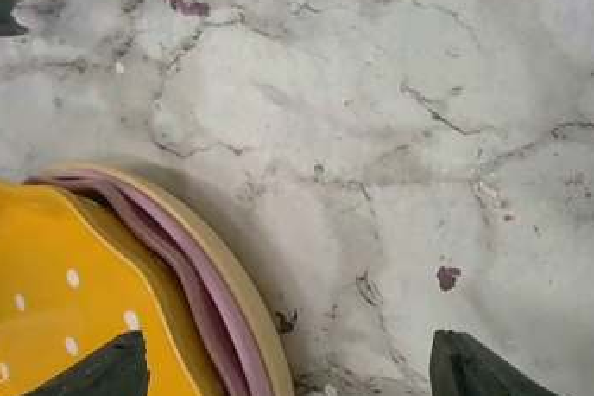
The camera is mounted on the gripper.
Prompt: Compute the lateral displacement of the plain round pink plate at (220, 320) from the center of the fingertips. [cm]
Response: About 2.9 cm left, I think.

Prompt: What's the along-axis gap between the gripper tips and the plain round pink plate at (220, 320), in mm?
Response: That'd be 58 mm.

